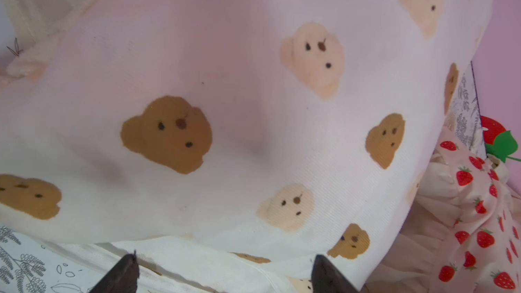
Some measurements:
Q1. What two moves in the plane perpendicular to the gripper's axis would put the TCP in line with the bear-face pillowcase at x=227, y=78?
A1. 0.1 cm left / 5.9 cm up

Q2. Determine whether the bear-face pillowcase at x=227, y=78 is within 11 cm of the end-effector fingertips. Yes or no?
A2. yes

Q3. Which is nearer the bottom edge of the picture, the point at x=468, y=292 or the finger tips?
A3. the point at x=468, y=292

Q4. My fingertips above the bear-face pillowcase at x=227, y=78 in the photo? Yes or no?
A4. no

